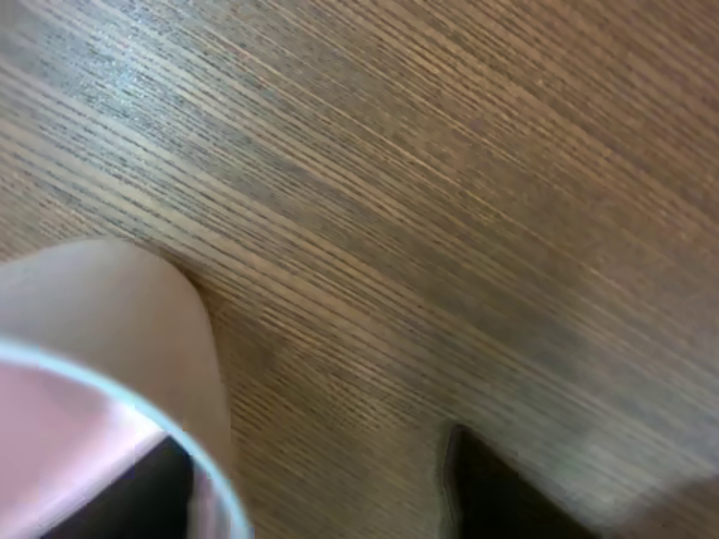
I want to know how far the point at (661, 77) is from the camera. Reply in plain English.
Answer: 158 millimeters from the camera.
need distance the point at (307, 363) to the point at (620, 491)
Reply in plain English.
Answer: Roughly 118 millimeters.
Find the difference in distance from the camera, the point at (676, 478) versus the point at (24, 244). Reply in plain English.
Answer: Looks like 37 millimeters.
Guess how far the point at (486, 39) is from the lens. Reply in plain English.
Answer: That's 150 millimeters.
